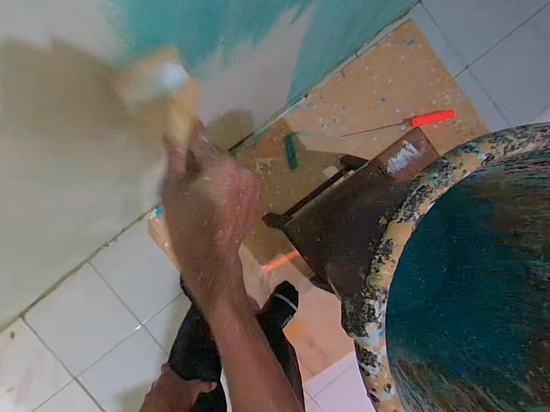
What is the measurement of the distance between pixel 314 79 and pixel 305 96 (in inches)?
2.42

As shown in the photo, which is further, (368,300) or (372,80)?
(372,80)

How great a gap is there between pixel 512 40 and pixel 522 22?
72mm

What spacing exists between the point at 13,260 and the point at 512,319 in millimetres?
1111

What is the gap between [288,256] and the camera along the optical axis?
1.090 m

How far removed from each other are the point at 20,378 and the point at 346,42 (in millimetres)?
1631

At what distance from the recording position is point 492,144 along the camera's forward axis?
0.209m

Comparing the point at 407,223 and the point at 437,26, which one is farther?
the point at 437,26

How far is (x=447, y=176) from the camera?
207 mm

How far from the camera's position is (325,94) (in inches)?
42.95

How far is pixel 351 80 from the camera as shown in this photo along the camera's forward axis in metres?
1.084

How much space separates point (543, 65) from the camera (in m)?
0.917

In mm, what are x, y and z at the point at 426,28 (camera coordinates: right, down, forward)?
(687, -804, 1354)

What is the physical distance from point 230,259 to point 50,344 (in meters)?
1.199

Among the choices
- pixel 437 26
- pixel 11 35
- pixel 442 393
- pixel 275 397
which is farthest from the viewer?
pixel 437 26

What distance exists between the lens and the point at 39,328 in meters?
1.060

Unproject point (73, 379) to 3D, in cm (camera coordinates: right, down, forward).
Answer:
(-73.0, 62.7, 108.3)

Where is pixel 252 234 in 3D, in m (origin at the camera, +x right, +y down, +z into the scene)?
(-0.080, 0.103, 1.092)

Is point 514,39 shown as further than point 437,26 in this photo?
No

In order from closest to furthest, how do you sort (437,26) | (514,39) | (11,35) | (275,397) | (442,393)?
(11,35) < (275,397) < (442,393) < (514,39) < (437,26)

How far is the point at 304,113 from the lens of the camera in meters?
1.078

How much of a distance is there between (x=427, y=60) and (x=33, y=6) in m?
1.207

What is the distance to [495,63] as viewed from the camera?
1.063m
